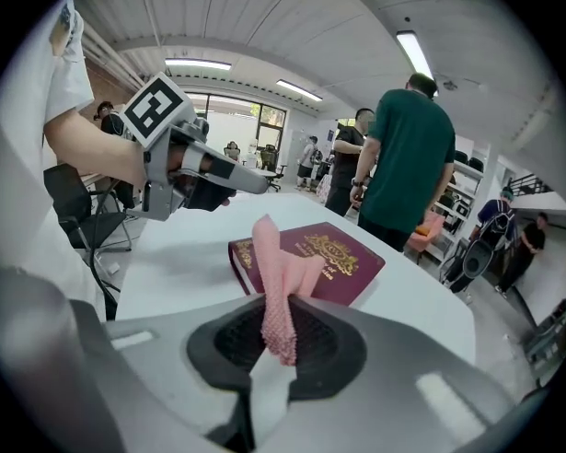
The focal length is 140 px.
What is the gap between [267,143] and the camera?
4507 millimetres

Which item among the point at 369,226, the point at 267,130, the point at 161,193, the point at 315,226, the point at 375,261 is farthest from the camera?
the point at 267,130

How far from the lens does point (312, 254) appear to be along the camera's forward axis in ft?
0.68

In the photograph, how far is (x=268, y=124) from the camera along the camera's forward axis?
4185mm

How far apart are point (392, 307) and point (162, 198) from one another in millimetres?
405

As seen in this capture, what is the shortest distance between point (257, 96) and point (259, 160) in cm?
217.2

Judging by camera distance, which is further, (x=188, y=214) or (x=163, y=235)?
(x=188, y=214)

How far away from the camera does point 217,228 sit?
31.5 centimetres

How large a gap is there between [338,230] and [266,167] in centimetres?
363.2

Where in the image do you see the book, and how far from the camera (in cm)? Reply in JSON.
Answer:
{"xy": [329, 253], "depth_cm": 21.9}

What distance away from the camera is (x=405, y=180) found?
55.7cm

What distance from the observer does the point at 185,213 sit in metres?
0.34

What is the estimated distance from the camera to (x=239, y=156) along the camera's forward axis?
3983 millimetres

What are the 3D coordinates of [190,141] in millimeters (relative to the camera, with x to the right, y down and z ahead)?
(-93, -87, 112)

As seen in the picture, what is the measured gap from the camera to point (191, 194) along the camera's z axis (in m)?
0.17

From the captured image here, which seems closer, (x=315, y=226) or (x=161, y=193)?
(x=161, y=193)

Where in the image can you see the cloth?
[281,272]

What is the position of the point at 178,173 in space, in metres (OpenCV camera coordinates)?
(-0.119, -0.060, 0.129)

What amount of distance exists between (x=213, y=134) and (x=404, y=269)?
16.677ft
